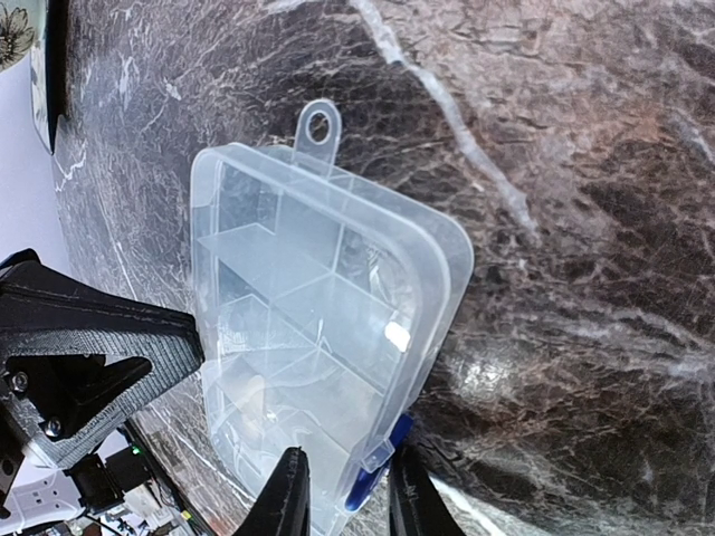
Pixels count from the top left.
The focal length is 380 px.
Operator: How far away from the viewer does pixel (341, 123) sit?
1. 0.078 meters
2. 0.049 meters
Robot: 1
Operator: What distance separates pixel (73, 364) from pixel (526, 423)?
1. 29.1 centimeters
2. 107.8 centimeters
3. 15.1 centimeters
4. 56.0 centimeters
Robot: 3
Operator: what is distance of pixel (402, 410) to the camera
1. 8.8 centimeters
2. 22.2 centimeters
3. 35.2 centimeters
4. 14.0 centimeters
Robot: 1
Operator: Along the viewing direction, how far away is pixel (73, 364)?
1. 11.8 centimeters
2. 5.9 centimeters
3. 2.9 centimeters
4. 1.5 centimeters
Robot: 1
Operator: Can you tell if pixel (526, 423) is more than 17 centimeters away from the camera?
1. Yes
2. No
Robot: 2
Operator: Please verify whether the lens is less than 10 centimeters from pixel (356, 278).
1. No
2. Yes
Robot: 2
